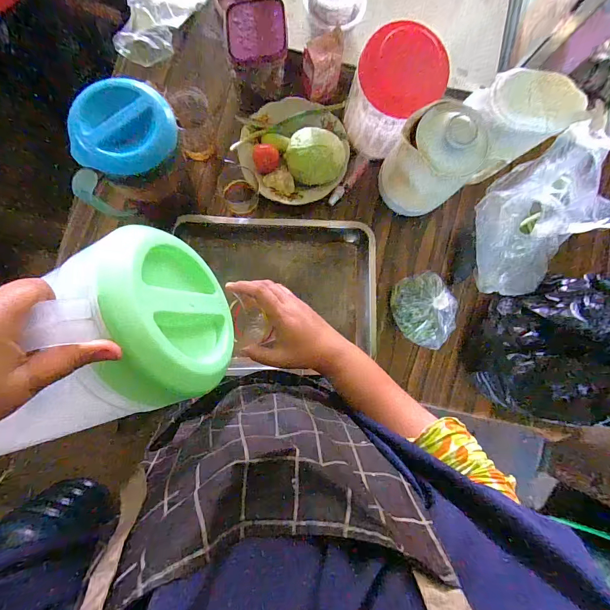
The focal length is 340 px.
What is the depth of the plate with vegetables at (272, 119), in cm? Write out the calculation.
Edge pixels: (229, 150), (350, 150)
Real size across the view ≈ 22.7 cm
Size in the image = 350 − 229 = 121 px
Distance from the camera = focal length × real size ÷ size in the image = 340 × 22.7 ÷ 121 = 63.8 cm
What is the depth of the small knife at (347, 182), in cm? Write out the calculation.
Edge pixels: (365, 157), (331, 206)
Real size across the view ≈ 11.7 cm
Size in the image = √((365 − 331)² + (206 − 157)²) = 60 px
Distance from the camera = focal length × real size ÷ size in the image = 340 × 11.7 ÷ 60 = 66.3 cm
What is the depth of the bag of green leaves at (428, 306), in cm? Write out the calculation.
Edge pixels: (429, 271), (429, 350)
Real size across the view ≈ 15.1 cm
Size in the image = 350 − 271 = 79 px
Distance from the camera = focal length × real size ÷ size in the image = 340 × 15.1 ÷ 79 = 65.0 cm
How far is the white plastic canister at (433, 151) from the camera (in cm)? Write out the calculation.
Edge pixels: (382, 199), (480, 116)
Real size across the view ≈ 21.6 cm
Size in the image = √((480 − 382)² + (199 − 116)²) = 128 px
Distance from the camera = focal length × real size ÷ size in the image = 340 × 21.6 ÷ 128 = 57.4 cm
